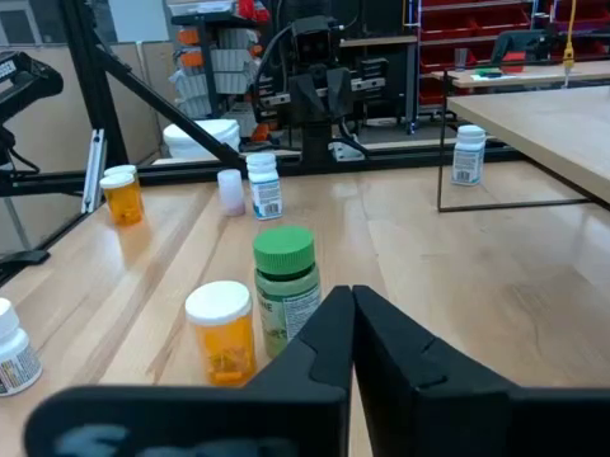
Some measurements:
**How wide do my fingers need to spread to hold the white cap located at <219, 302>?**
0.043 m

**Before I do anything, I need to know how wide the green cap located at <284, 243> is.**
0.038 m

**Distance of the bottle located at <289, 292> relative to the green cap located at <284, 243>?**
0.033 m

